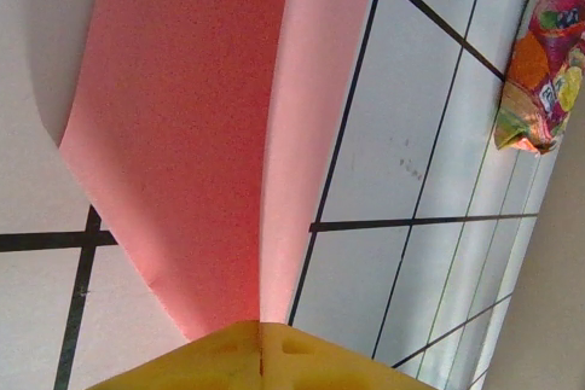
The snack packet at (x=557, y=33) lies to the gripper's right.
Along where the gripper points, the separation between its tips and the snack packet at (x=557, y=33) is 243mm.
